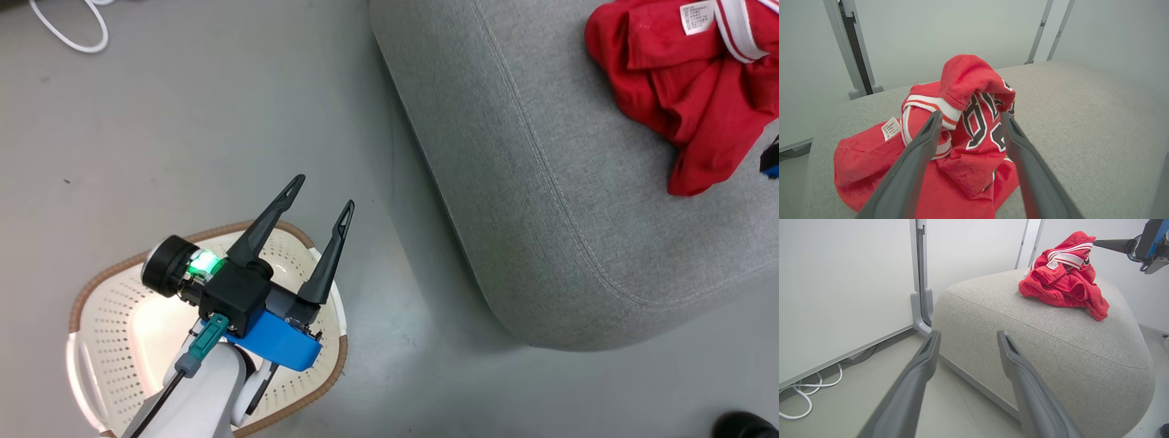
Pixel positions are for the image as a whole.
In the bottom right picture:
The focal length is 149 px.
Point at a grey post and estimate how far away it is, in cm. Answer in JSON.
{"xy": [920, 280], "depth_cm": 67.5}
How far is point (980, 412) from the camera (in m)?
0.474
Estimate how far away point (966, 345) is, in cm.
41.1
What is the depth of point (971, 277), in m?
0.961
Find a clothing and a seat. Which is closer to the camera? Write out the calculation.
Clothing: at (1062, 283), depth ≈ 33.7 cm
Seat: at (1038, 341), depth ≈ 29.6 cm
Comparison: 29.6 < 33.7
Closer to the camera: seat
